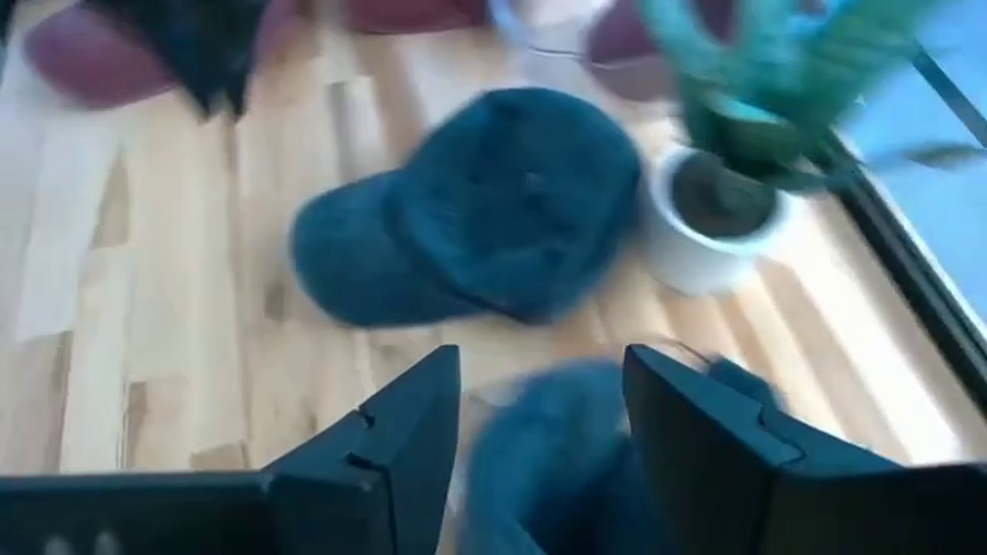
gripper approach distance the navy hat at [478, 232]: 262 mm
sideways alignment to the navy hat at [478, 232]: 26 mm left
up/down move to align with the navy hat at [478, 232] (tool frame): 42 mm down
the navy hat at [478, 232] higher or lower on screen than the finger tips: higher
